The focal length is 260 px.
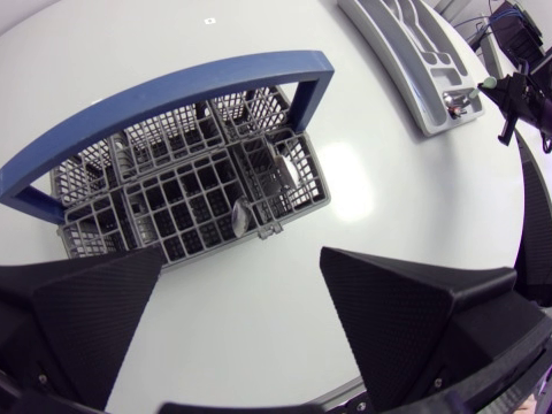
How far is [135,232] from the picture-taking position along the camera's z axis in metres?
0.174

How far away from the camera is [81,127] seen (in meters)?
0.085

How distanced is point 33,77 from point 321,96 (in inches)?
19.23

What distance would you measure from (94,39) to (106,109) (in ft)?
1.324

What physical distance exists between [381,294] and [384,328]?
1.0 centimetres

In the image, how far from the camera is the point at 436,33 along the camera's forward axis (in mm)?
455

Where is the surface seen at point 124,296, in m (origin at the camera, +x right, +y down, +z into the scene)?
(-0.048, 0.030, 0.071)

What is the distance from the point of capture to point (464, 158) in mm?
429

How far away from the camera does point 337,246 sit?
33.6cm

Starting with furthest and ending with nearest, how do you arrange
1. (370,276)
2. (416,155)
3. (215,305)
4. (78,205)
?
(416,155) → (215,305) → (78,205) → (370,276)

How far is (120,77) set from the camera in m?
0.304

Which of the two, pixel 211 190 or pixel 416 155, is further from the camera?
pixel 416 155

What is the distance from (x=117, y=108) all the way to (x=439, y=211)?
465 millimetres

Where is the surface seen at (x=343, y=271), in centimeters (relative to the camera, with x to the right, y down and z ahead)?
(2.5, 2.4, 9.3)

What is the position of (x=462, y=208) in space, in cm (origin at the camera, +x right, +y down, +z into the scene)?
(36.0, 1.1, 40.7)

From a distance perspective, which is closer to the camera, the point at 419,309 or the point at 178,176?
the point at 419,309

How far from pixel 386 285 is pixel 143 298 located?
83 mm

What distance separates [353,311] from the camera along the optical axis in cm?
8.5

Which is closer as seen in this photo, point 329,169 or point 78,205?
point 78,205

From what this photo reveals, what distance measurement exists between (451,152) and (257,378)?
50.5cm

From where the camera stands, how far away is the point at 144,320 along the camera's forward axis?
0.268 m

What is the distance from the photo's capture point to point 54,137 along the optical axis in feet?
0.270

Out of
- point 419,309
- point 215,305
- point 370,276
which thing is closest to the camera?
point 419,309
